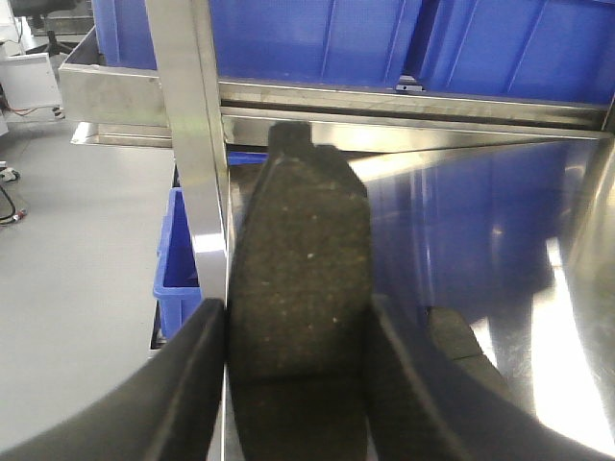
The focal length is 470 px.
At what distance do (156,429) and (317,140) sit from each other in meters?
0.583

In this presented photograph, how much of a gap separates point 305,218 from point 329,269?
1.3 cm

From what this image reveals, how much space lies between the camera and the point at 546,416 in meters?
0.328

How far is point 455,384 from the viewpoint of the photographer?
79 mm

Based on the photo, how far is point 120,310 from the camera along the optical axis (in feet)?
4.666

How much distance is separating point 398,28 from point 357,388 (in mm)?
667

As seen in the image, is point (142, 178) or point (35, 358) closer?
point (35, 358)

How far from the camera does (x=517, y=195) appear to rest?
0.560 m

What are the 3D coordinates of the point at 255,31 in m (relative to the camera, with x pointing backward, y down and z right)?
(-0.669, -0.250, -0.060)

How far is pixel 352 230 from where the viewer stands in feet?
0.348

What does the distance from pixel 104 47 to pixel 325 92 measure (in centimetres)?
31.4

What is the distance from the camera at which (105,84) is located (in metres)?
0.586

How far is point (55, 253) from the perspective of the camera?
5.393 ft

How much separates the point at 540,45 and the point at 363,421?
727 millimetres

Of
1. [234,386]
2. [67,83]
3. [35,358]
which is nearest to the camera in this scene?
[234,386]

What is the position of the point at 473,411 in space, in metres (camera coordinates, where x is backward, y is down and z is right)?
(-0.071, 0.030, 0.026)

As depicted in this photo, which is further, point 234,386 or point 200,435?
point 234,386

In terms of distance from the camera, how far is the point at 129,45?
63.3 centimetres

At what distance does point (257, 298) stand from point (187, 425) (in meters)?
0.034

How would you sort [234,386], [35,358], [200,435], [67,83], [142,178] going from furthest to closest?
[142,178] > [35,358] > [67,83] > [234,386] > [200,435]

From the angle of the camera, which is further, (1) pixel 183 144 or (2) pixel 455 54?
(2) pixel 455 54

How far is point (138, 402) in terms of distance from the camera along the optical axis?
0.242 feet

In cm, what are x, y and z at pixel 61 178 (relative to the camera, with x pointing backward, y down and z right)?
(-204.6, -13.3, -101.0)
